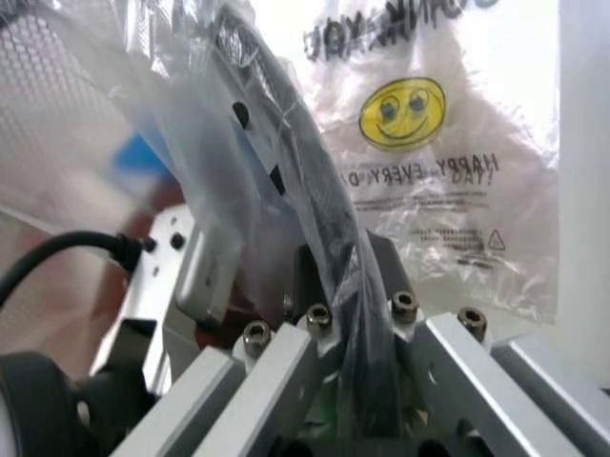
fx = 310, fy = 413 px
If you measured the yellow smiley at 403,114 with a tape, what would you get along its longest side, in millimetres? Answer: I'd say 101 millimetres.
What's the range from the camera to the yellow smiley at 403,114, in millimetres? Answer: The yellow smiley at 403,114 sits about 386 millimetres away.
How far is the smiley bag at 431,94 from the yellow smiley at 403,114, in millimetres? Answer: Roughly 36 millimetres in a straight line.
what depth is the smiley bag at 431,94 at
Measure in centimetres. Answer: Depth: 36.2 centimetres.
